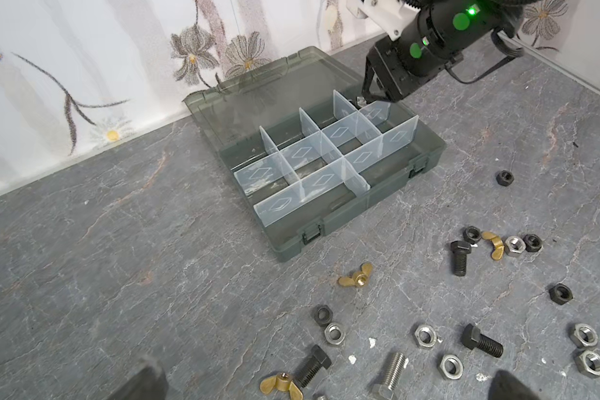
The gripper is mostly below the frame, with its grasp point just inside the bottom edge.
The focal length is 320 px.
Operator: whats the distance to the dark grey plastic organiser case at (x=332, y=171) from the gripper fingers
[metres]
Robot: The gap is 0.392 m.
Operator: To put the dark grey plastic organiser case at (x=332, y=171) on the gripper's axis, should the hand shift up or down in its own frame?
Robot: It's down.
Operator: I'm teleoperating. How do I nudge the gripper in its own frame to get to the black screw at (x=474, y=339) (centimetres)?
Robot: It's 17.2 cm right, 21.2 cm down and 19.8 cm forward in the gripper's frame.
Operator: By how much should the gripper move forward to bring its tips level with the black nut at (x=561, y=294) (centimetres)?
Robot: Something like 24.9 cm.
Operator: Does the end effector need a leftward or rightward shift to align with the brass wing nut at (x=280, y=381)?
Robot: Pretty sure it's left.
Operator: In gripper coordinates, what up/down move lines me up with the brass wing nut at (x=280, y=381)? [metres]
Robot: It's 0.241 m down.
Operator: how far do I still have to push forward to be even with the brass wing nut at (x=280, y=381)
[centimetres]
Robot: 17.3 cm from the fingertips.
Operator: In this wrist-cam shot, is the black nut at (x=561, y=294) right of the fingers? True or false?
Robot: True.
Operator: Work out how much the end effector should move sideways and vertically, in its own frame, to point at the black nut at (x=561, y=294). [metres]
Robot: The sideways and vertical offset from the gripper's axis to the black nut at (x=561, y=294) is 0.302 m right and 0.198 m down.
